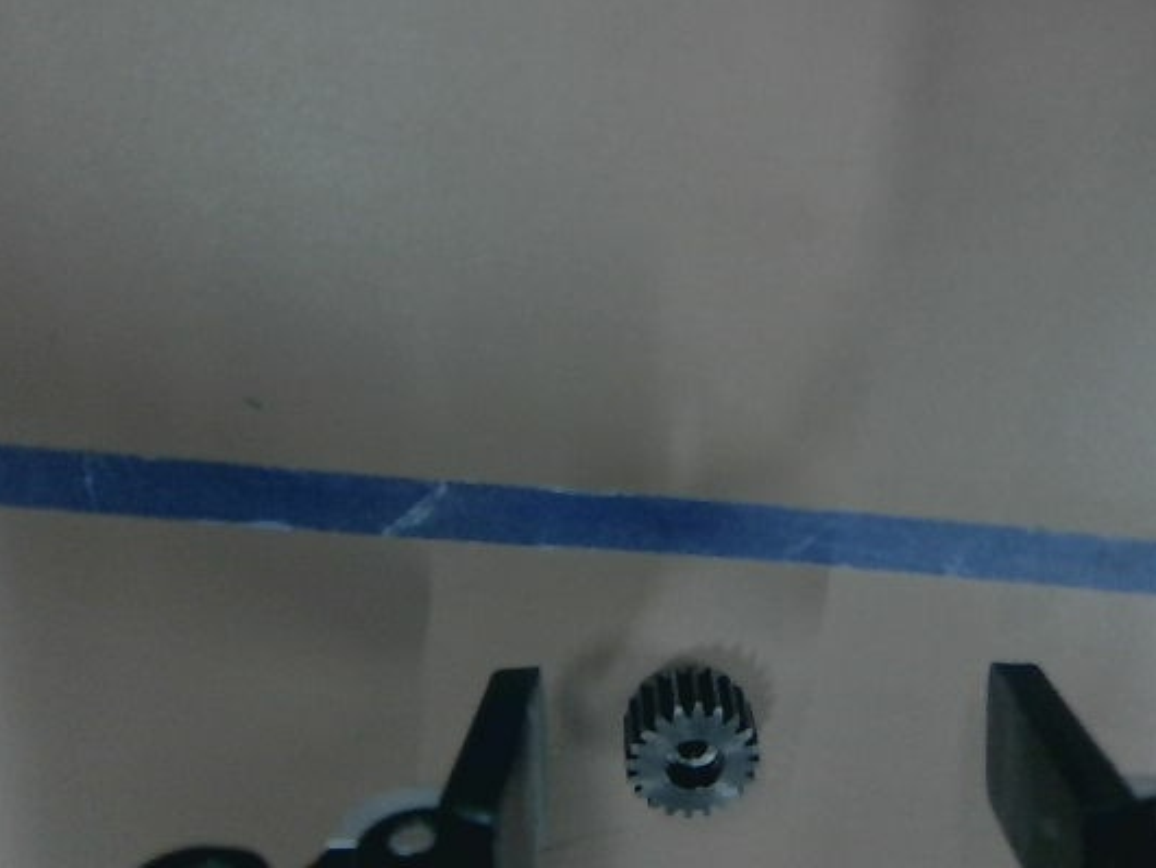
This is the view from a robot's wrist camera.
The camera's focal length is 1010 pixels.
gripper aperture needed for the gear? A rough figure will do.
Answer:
about 21 millimeters
